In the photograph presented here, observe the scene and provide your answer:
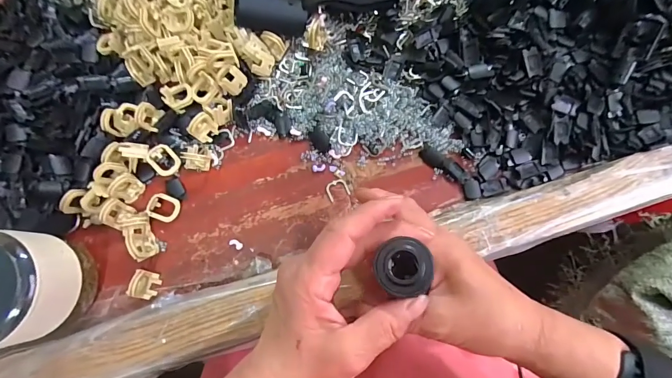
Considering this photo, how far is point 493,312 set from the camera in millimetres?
198

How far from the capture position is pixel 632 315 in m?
0.30

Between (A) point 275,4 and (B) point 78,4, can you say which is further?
(B) point 78,4

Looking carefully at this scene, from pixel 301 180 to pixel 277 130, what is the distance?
5.1cm

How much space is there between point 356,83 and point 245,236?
16.7cm

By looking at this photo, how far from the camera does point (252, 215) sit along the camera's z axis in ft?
1.00

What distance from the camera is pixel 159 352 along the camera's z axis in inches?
10.58

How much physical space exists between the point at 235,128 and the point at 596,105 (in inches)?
12.47

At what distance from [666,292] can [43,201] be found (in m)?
0.51

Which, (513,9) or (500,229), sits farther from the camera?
(513,9)

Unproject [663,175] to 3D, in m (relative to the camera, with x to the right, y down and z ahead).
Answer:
(0.276, -0.011, 0.296)

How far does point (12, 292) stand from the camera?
0.22 m

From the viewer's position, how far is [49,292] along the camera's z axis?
233 millimetres

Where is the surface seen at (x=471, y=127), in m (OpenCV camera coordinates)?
(0.121, -0.055, 0.314)

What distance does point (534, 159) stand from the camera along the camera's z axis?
12.08 inches

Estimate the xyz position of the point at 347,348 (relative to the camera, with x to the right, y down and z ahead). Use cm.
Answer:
(0.6, 8.0, 17.6)

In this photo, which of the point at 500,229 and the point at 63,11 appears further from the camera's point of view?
the point at 63,11

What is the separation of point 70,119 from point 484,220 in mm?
353

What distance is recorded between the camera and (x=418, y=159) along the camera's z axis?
1.031 ft

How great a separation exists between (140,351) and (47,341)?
73 millimetres

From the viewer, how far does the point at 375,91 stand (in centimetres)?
31.4
